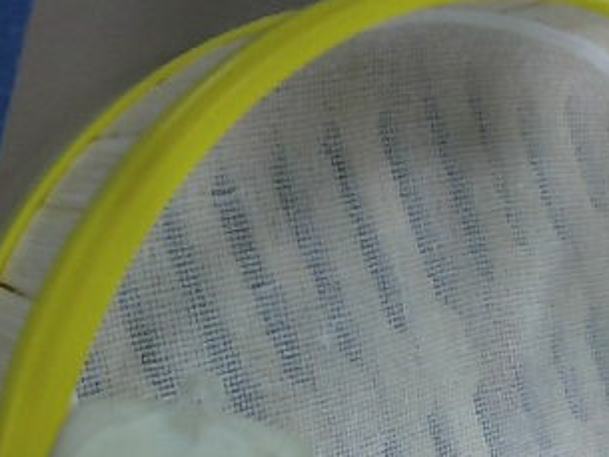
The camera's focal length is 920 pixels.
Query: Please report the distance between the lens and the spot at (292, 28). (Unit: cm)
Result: 16.6 cm.
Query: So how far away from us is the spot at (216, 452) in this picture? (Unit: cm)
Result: 14.6 cm.
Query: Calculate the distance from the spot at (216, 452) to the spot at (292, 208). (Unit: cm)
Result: 7.3 cm.
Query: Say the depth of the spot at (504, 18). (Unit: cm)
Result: 20.8 cm.
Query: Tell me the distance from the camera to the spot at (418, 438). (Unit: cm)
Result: 22.5 cm.
